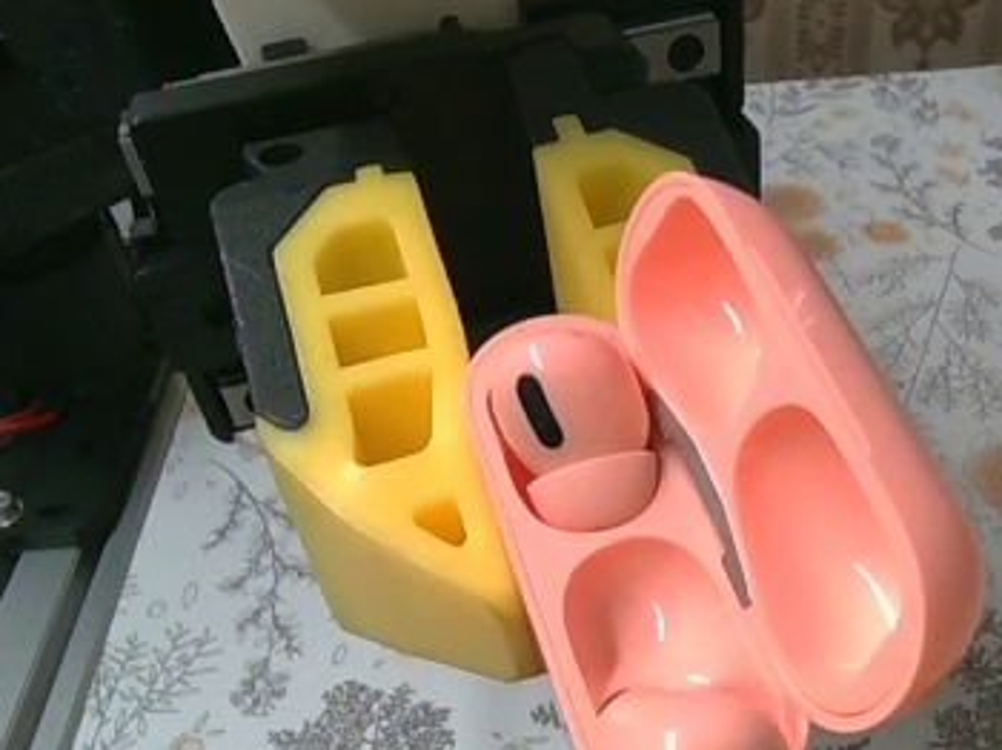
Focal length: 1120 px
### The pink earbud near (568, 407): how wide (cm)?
Around 1.4 centimetres across.

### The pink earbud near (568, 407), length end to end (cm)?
close to 2.1 centimetres

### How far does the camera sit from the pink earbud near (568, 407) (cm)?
Approximately 11.2 centimetres.

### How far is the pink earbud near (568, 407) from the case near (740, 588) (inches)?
Roughly 1.0 inches in a straight line.

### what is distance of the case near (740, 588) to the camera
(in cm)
It's about 10.5 centimetres away.

